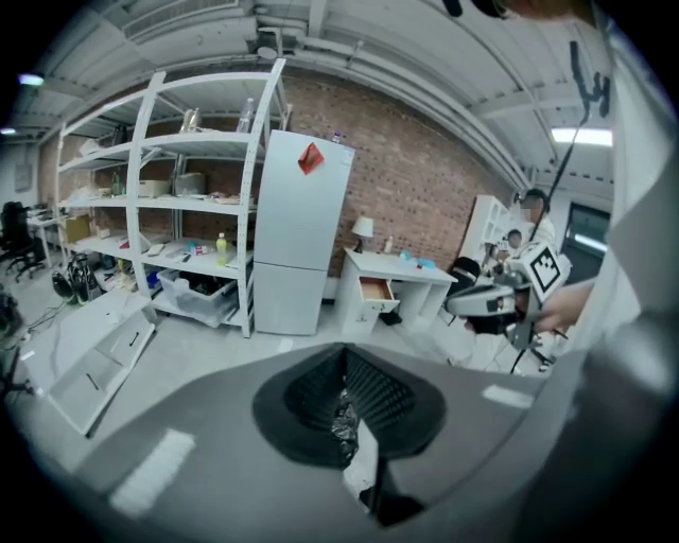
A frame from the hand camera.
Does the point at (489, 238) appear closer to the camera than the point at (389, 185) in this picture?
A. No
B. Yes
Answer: A. No
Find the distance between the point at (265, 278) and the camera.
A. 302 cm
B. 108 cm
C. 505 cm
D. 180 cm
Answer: B. 108 cm
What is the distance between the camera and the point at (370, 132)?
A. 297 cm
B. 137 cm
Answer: B. 137 cm
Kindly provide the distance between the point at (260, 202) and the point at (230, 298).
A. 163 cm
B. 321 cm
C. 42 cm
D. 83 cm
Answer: D. 83 cm
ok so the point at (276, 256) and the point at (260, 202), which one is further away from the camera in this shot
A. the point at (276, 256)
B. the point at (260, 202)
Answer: A. the point at (276, 256)
